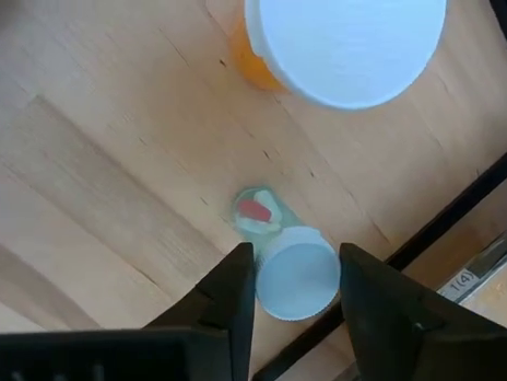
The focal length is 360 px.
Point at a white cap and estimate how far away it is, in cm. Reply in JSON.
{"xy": [344, 49], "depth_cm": 7.7}
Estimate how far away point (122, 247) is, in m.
0.151
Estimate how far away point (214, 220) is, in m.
0.156
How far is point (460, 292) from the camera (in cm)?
14.5
